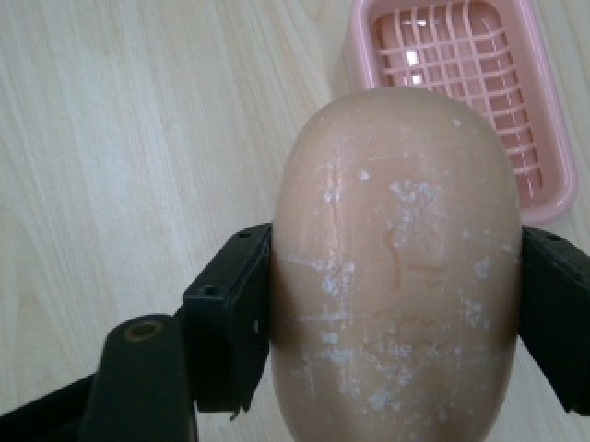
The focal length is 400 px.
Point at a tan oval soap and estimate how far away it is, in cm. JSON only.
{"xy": [395, 269], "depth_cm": 7.2}
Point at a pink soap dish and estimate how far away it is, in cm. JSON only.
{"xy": [458, 48], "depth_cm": 19.2}
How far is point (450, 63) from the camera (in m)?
0.192
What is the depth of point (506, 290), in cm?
8.1
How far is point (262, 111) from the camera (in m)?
0.202
